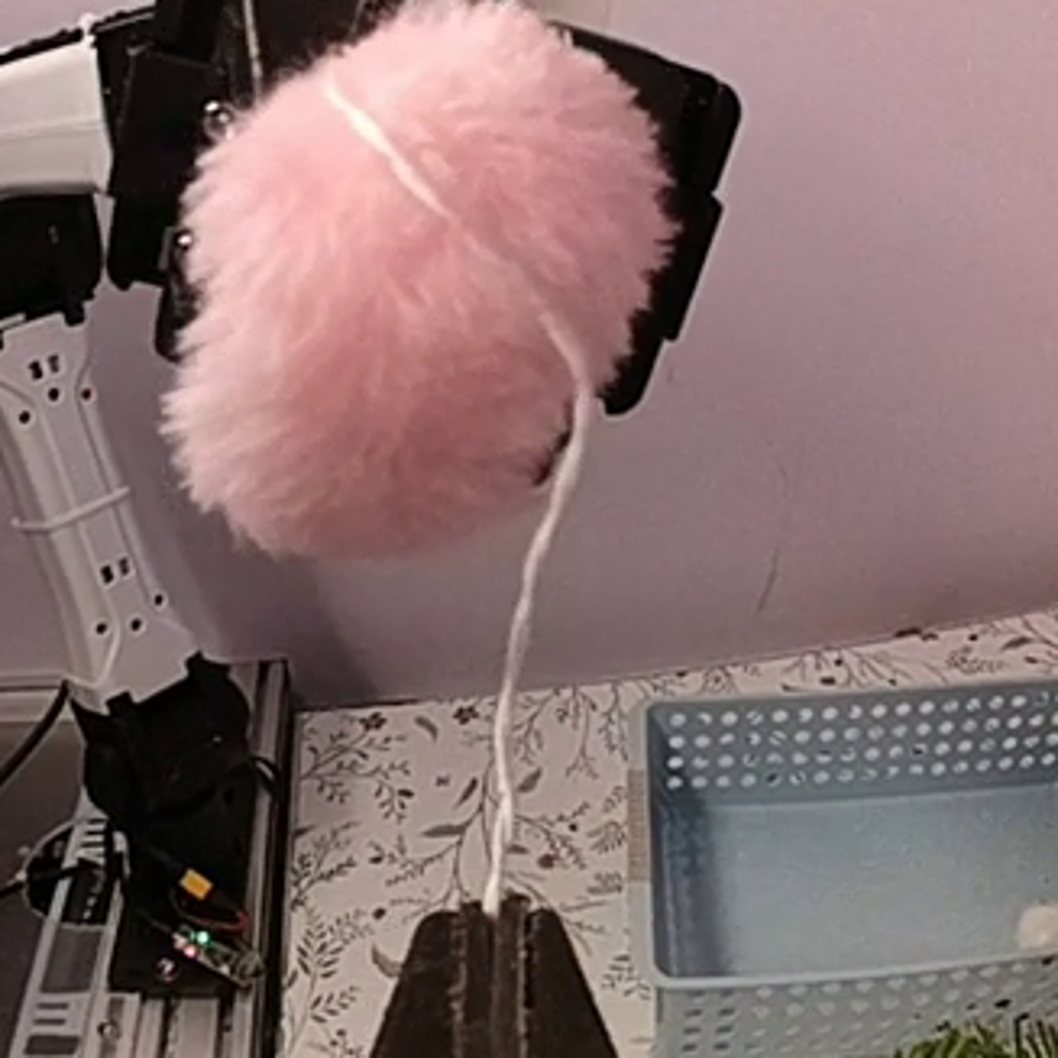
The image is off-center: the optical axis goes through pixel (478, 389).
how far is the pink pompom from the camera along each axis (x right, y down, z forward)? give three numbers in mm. (-9, 0, 93)
